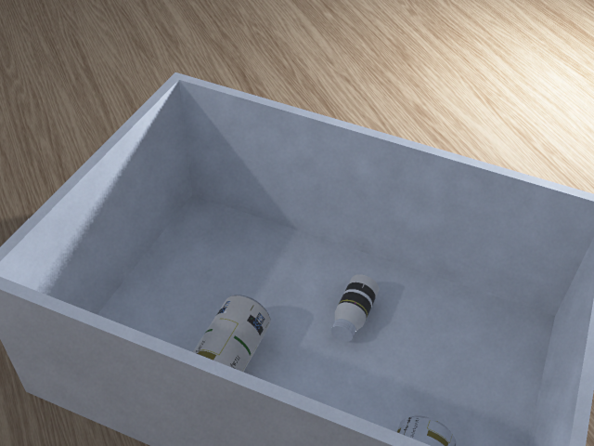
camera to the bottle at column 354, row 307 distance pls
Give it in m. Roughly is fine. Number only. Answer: 0.91
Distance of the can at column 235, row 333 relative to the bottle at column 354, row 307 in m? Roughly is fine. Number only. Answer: 0.16
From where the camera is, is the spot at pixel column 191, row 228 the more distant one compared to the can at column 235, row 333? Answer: Yes
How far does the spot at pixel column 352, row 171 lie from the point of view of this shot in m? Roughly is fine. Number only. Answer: 0.94
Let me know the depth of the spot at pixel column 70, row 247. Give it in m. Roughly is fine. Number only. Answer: 0.83
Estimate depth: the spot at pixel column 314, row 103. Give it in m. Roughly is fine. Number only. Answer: 1.29
